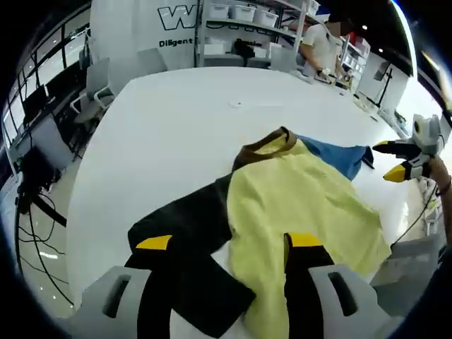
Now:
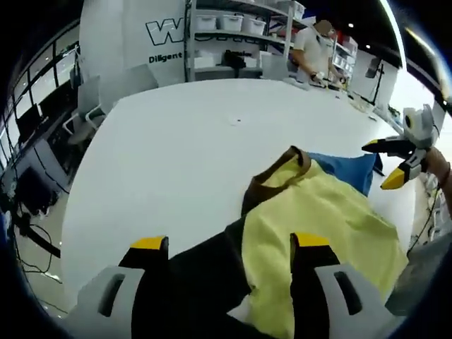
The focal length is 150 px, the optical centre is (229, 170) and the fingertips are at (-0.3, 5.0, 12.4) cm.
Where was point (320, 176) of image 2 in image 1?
[306, 155]
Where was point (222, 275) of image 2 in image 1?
[209, 217]
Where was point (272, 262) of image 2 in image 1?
[253, 214]
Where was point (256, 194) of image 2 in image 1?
[244, 158]
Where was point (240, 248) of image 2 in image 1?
[226, 197]
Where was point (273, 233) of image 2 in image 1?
[256, 191]
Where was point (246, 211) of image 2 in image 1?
[235, 169]
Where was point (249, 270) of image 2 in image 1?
[232, 217]
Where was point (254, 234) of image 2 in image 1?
[239, 187]
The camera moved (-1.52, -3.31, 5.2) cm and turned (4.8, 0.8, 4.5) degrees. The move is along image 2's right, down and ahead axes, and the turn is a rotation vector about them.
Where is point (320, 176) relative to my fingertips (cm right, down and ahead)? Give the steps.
Match in image 1: (306, 155)
Lens distortion: too large to triangulate
Depth by eye ~ 25.9 cm
Right of the camera ~ 18.3 cm
Down from the camera ~ 1.2 cm
Offset = (right, down, depth) - fingertips = (18.3, 1.2, 25.9) - (-0.3, 5.0, 12.4) = (18.6, -3.8, 13.5) cm
Would the fingertips close on that exact spot? no
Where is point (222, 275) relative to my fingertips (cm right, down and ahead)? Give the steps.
Match in image 1: (209, 217)
Lens distortion: too large to triangulate
Depth by eye ~ 13.8 cm
Right of the camera ~ -0.8 cm
Down from the camera ~ 11.8 cm
Offset = (right, down, depth) - fingertips = (-0.8, 11.8, 13.8) - (-0.3, 5.0, 12.4) = (-0.5, 6.8, 1.4) cm
Would the fingertips close on that exact spot? no
